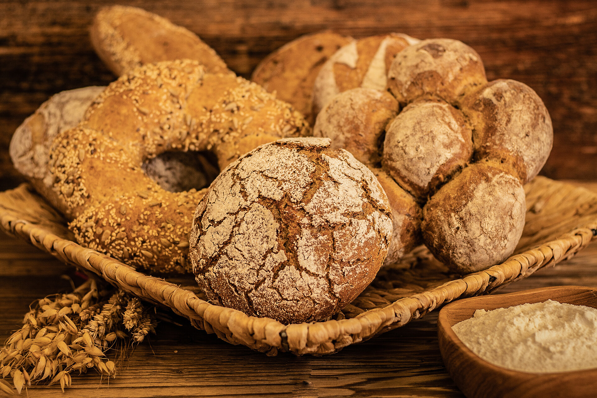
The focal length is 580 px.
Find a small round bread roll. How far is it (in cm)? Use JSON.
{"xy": [291, 232], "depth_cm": 43.2}
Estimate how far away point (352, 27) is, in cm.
79.1
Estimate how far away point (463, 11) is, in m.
0.787
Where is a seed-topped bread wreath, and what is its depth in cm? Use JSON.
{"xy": [149, 134], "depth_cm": 56.8}
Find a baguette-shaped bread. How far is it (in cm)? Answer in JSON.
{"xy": [145, 41], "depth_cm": 67.7}
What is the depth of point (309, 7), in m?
0.783
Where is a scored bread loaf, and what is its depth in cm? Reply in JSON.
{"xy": [358, 67], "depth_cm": 60.1}
